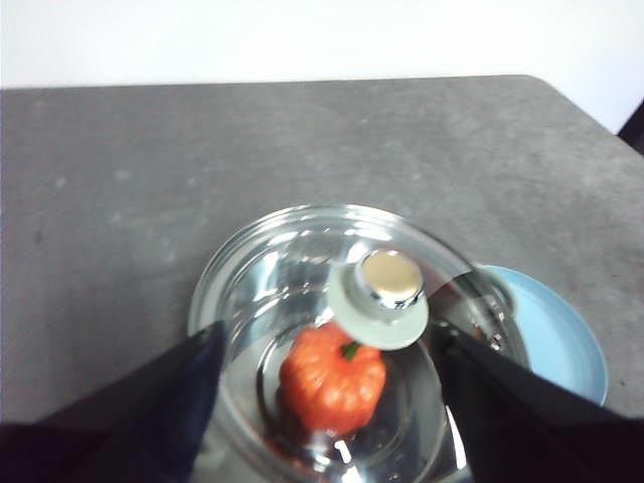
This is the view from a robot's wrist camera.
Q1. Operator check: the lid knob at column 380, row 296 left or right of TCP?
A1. right

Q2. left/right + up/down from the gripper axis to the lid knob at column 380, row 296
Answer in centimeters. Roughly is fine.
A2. 3 centimeters right; 6 centimeters down

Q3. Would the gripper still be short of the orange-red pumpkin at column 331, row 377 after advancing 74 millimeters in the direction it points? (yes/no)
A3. yes

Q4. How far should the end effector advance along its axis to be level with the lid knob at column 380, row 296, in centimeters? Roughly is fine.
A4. 13 centimeters

